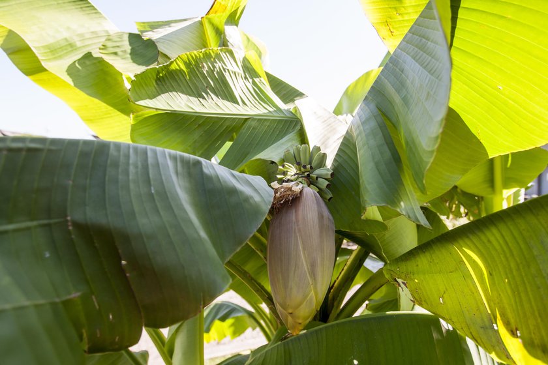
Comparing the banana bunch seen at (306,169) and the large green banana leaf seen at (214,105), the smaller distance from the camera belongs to the banana bunch.
